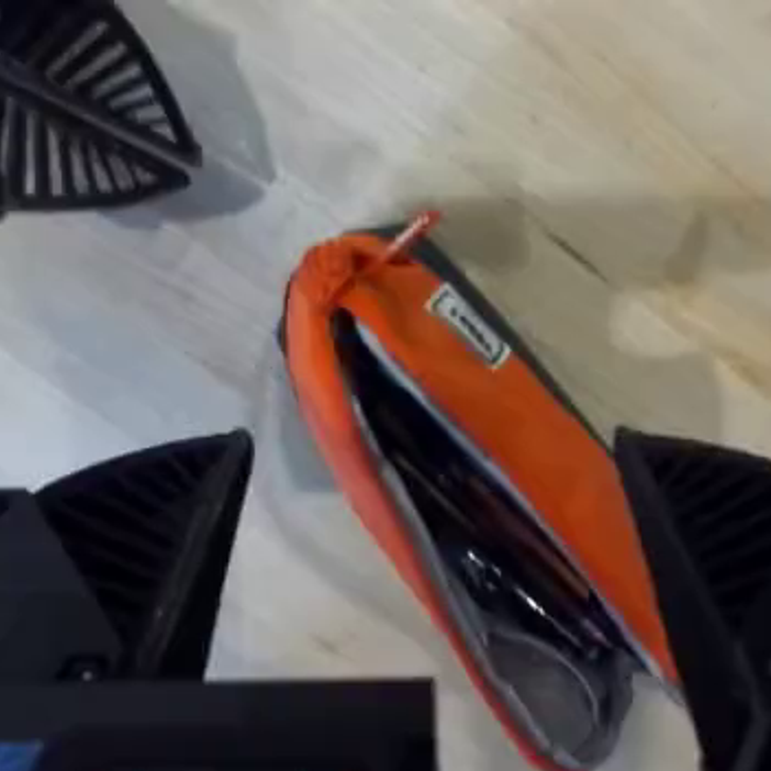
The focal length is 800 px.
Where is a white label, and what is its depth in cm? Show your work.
Location: (449, 306)
Endpoints: (435, 294), (502, 361)
Apparent size = sqrt((502 - 435)^2 + (361 - 294)^2) = 95 px
Real size ≈ 3.4 cm
Depth = focal length * real size / apparent size = 800 * 3.4 / 95 = 28.6 cm
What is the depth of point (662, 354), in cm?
34.8
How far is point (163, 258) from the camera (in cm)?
34.5
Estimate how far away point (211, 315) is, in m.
0.35
